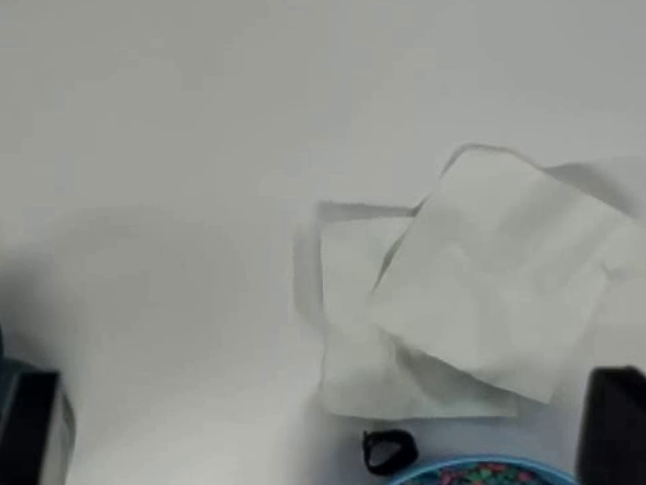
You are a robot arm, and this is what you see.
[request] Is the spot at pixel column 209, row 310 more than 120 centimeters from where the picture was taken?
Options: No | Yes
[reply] No
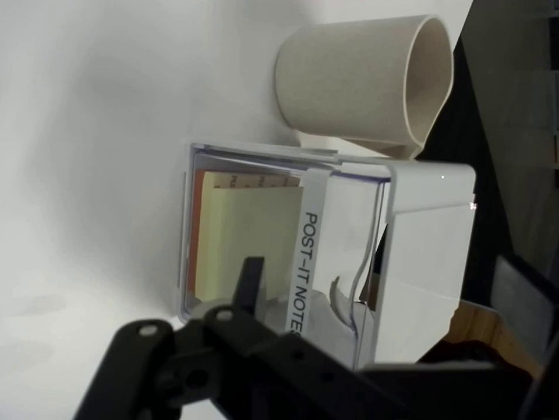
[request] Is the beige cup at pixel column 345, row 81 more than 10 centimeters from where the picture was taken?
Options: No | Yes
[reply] Yes
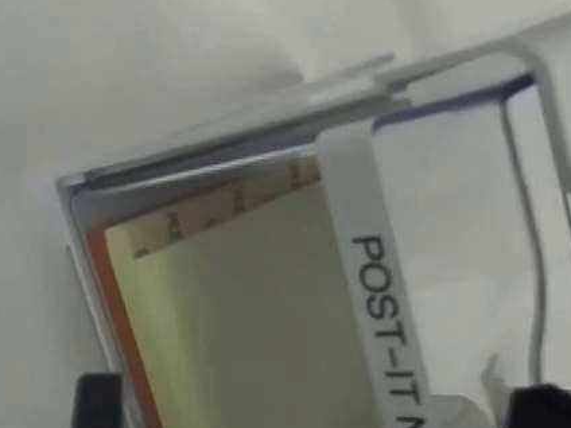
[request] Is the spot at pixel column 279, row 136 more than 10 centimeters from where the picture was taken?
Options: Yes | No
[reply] Yes
